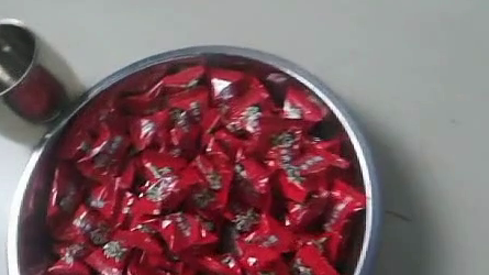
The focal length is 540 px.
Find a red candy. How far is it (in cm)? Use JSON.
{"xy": [198, 198], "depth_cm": 34.4}
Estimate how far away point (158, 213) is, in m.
0.339
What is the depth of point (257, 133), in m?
0.348
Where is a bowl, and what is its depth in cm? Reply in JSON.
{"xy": [26, 242], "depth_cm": 35.2}
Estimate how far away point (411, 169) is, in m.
0.343
